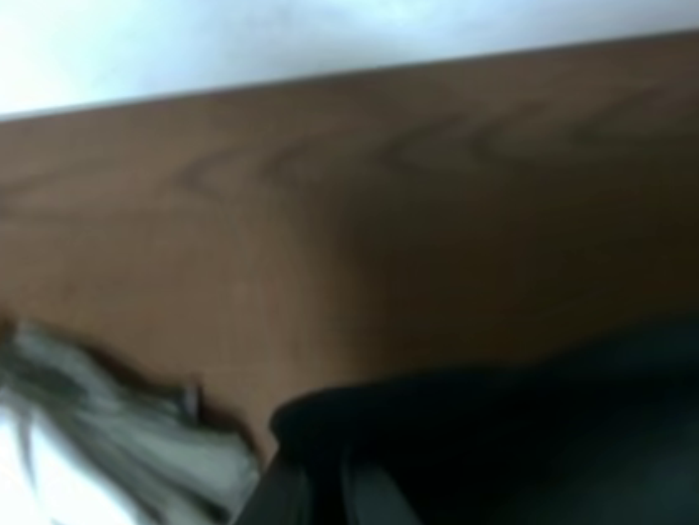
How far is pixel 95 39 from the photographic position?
46.8 cm

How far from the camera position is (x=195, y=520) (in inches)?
14.41

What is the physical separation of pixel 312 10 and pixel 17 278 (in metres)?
0.37

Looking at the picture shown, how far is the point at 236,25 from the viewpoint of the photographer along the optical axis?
0.48 meters

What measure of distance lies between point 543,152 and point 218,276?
1.099 feet

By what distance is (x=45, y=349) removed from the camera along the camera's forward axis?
1.462 ft

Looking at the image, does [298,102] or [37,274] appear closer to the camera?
[37,274]

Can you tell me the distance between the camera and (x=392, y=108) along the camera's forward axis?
1.805 ft

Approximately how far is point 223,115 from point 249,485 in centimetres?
35.5

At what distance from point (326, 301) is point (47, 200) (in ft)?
0.97

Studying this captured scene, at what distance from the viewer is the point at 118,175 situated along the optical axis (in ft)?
1.73

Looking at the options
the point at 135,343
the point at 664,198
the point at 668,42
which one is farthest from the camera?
the point at 668,42

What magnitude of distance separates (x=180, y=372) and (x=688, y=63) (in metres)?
0.59

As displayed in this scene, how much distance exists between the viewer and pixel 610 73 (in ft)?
1.85

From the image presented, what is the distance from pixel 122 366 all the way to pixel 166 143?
8.84 inches

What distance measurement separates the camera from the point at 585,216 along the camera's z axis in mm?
510

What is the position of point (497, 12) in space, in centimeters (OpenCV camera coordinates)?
(13.9, -23.6, 51.1)

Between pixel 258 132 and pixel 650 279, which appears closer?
pixel 650 279

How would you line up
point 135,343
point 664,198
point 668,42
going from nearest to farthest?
1. point 135,343
2. point 664,198
3. point 668,42

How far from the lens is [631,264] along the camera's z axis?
0.49 meters

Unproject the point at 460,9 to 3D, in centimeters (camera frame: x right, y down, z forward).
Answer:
(10.2, -23.4, 50.0)

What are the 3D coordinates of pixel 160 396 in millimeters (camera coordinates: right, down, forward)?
(-161, 113, 450)

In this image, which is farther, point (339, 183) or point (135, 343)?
point (339, 183)
